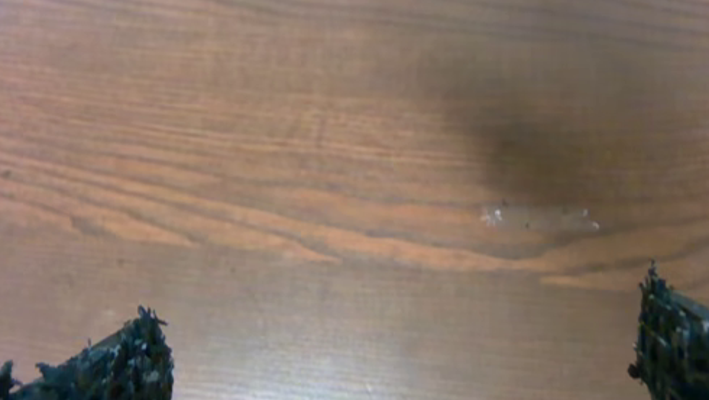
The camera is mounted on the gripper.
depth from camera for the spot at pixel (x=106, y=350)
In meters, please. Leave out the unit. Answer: 0.083
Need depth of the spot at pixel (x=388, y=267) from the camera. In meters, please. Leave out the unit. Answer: 0.332
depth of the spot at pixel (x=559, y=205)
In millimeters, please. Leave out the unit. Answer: 327
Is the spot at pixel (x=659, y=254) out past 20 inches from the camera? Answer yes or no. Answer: no
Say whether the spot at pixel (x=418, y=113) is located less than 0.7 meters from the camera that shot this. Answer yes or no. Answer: yes
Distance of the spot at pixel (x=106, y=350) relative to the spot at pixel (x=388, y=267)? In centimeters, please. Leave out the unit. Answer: 25.9
